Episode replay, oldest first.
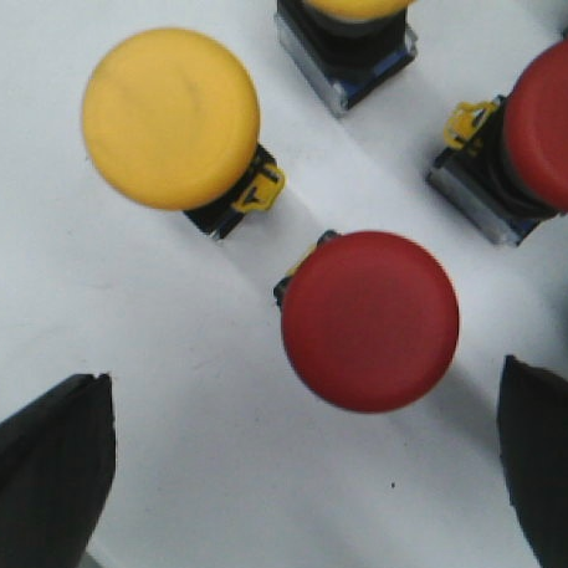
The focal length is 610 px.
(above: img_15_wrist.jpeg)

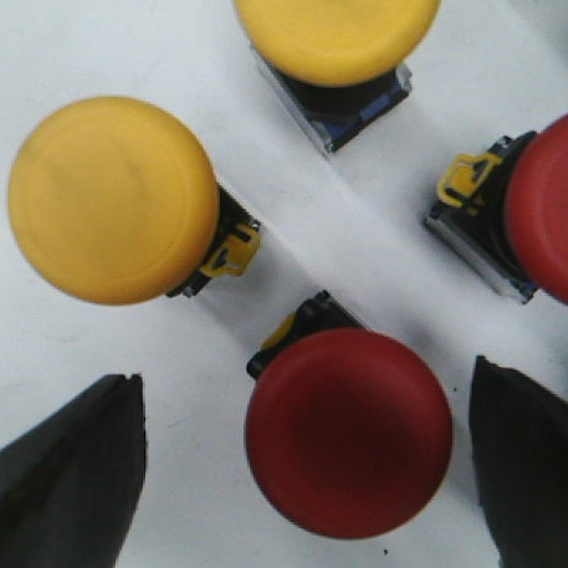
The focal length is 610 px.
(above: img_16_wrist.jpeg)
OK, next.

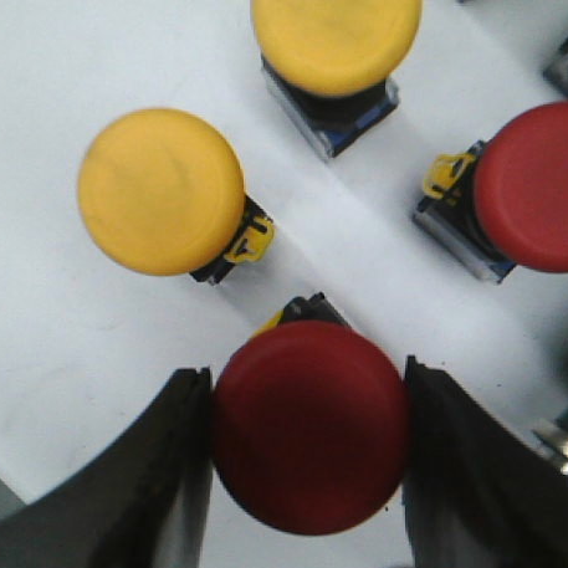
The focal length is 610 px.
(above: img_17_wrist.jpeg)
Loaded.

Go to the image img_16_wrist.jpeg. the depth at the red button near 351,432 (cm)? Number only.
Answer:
11.1
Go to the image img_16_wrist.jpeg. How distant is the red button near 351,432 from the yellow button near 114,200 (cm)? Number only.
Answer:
6.0
